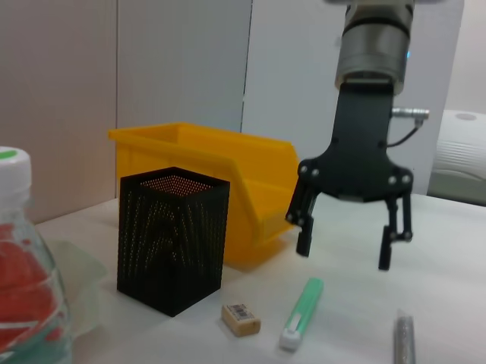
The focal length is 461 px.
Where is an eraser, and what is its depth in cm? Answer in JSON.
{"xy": [241, 318], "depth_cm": 38.5}
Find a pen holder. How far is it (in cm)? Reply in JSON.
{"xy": [172, 238], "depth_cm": 38.3}
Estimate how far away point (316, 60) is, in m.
0.933
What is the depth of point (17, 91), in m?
0.519
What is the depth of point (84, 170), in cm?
62.9
